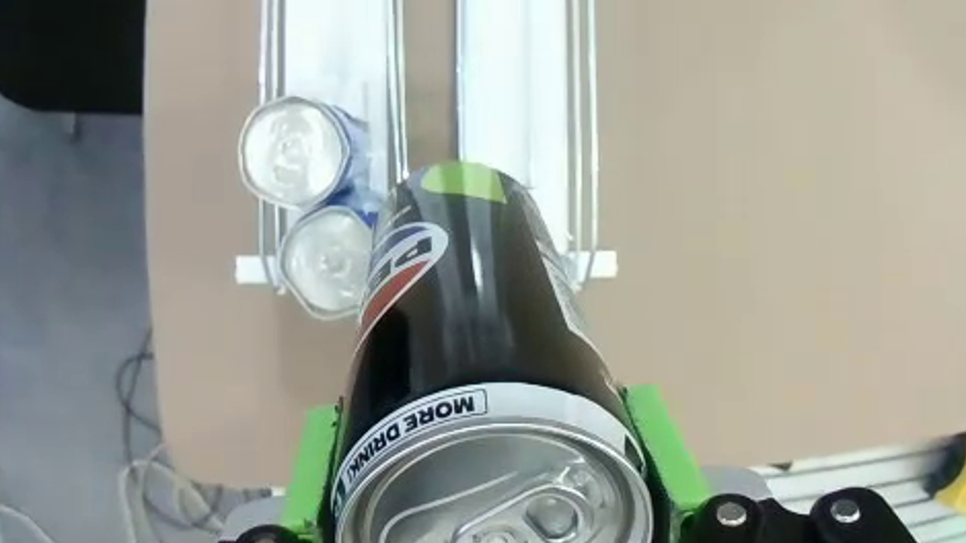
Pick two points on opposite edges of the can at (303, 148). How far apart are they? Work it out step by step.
Actual size ≈ 5.0 cm
Endpoints: (303, 97), (303, 206)
Apparent size = 206 - 97 = 109 px
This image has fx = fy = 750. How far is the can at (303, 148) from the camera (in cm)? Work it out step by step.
Distance = focal length × actual size / apparent size = 750 × 5.0 / 109 = 34.4 cm
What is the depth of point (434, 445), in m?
0.105
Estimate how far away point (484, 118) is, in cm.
47.4
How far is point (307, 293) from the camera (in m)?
0.341
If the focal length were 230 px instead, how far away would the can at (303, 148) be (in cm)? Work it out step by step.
Distance = focal length × actual size / apparent size = 230 × 5.0 / 109 = 10.6 cm
